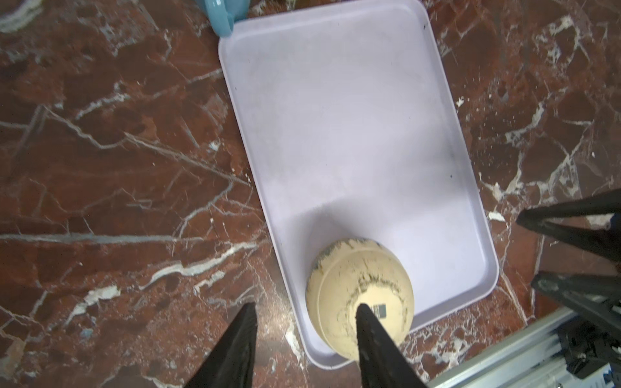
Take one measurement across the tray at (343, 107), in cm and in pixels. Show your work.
Real size ≈ 27.1 cm
Edge pixels: (261, 202), (464, 143)
Size in the image = sqrt((464 - 261)^2 + (202 - 143)^2) = 211 px
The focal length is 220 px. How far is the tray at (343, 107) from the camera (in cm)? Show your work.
Distance from the camera = focal length * real size / size in the image = 220 * 27.1 / 211 = 28.3 cm
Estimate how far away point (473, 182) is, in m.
0.285
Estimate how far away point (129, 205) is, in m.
0.232
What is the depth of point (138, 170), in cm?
23.5
